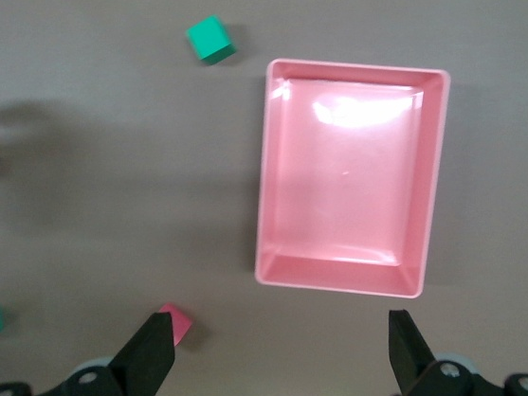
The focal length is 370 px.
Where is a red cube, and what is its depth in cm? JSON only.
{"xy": [180, 321], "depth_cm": 64.8}
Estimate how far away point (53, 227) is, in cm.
66.1
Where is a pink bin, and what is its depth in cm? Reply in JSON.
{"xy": [431, 182], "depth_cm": 51.3}
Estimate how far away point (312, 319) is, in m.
0.650
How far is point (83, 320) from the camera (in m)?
0.684
